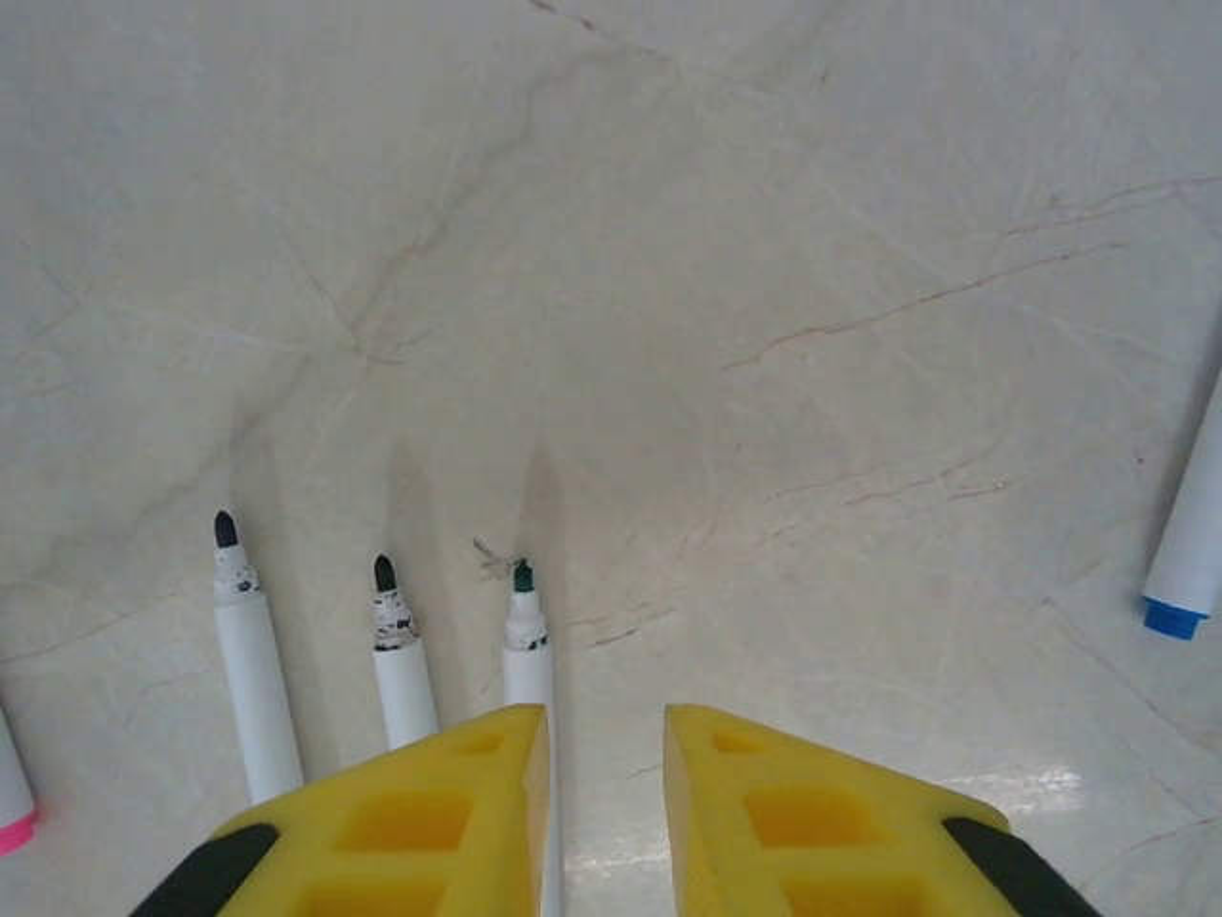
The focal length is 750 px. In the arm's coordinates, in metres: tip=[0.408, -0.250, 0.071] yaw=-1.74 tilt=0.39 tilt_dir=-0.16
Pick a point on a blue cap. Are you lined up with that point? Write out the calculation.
Blue cap: pixel (1177, 621)
Where the gripper would land: (605, 631)
Gap right in the picture ~ 0.100 m
Gap up in the picture ~ 0.004 m
Picture right, in the arm's axes = (cos(yaw), sin(yaw)) = (cos(-1.74), sin(-1.74)) = (-0.168, -0.986)
Picture up, in the arm's axes = (-sin(yaw), cos(yaw)) = (0.986, -0.168)
Move = gap right * picture right + gap up * picture up = 0.100 * (-0.168, -0.986) + 0.004 * (0.986, -0.168) = (-0.013, -0.099) m
Target = tip + move = (0.408, -0.250) + (-0.013, -0.099) = (0.395, -0.349) m
Length of the move = sqrt((-0.013)**2 + (-0.099)**2) = 0.100 m
Lined up (within 0.02 m)? 0.100 >= 0.02, so no
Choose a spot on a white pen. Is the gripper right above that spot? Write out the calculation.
White pen: pixel (243, 616)
Where the gripper would land: (605, 631)
Gap right in the picture ~ -0.067 m
Gap up in the picture ~ 0.004 m
Picture right, in the arm's axes = (cos(yaw), sin(yaw)) = (cos(-1.74), sin(-1.74)) = (-0.168, -0.986)
Picture up, in the arm's axes = (-sin(yaw), cos(yaw)) = (0.986, -0.168)
Move = gap right * picture right + gap up * picture up = -0.067 * (-0.168, -0.986) + 0.004 * (0.986, -0.168) = (0.015, 0.065) m
Target = tip + move = (0.408, -0.250) + (0.015, 0.065) = (0.423, -0.185) m
Length of the move = sqrt(0.015**2 + 0.065**2) = 0.067 m
Lined up (within 0.02 m)? 0.067 >= 0.02, so no
